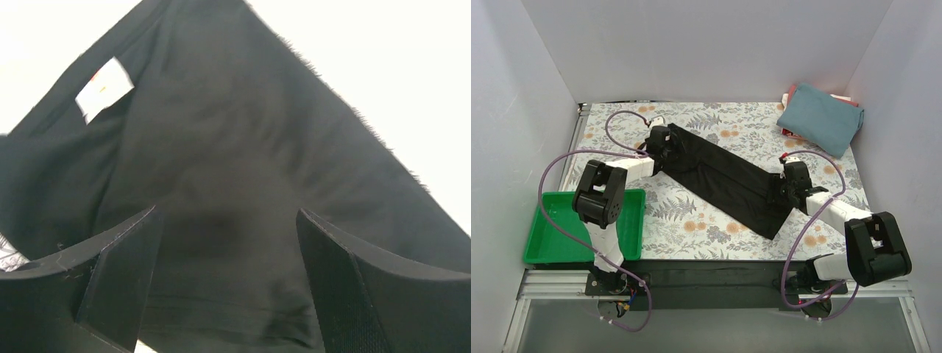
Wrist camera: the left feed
the pale neck label at (x=103, y=88) distance from fingertips: 4 inches
